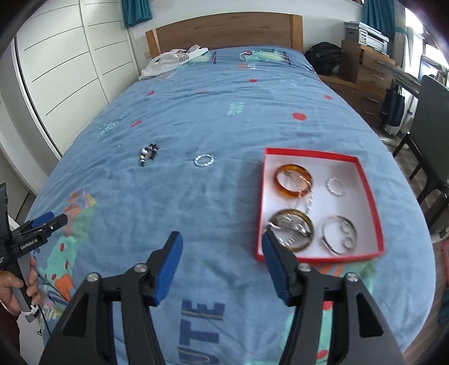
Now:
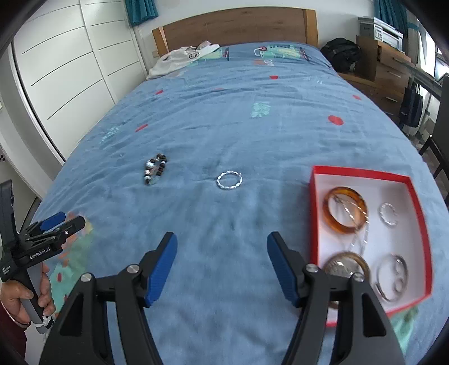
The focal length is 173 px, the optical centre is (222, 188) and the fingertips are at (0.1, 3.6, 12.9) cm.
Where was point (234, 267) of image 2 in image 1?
[204, 216]
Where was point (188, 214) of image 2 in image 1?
[172, 184]
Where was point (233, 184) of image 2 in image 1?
[205, 162]
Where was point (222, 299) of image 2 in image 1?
[194, 239]
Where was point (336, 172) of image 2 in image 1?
[286, 153]
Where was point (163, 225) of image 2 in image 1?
[153, 193]
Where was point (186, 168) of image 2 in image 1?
[172, 153]
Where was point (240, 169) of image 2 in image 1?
[212, 153]
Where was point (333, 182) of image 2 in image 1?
[284, 161]
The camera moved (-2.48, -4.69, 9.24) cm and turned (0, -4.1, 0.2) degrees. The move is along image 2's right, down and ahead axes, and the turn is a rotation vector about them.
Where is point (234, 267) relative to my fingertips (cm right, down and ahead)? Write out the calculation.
Same point in image 1: (204, 216)
Lens distortion: too large to triangulate
Estimated depth ≈ 18.9 cm
Right of the camera ≈ 1.5 cm
Down from the camera ≈ 9.3 cm
From the fingertips = (right, down, depth) − fingertips = (1.5, 9.3, 18.9) − (0.1, 3.6, 12.9) = (1.4, 5.7, 6.0) cm
Between the fingers? no
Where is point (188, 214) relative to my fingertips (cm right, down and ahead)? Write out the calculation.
Same point in image 1: (172, 184)
Lens distortion: small
Without the rotation = (172, 184) rotated by (0, 4.1, -0.2) degrees = (185, 184)
Shift in y = 184 − 214 = -30 px
Pixels from centre = 184 − 188 = -4 px
Depth = (focal length × move down − pixels from centre × move ahead) ÷ shift = (173 × (-4.69) − (-4) × 9.24) ÷ (-30) = (-811.37 − (-36.96)) ÷ (-30) = -774.41 ÷ (-30) = 25.8 cm
Right of the camera ≈ -5.2 cm
Down from the camera ≈ 4.0 cm
From the fingertips = (right, down, depth) − fingertips = (-5.2, 4.0, 25.8) − (0.1, 3.6, 12.9) = (-5.3, 0.4, 12.9) cm
Between the fingers? no
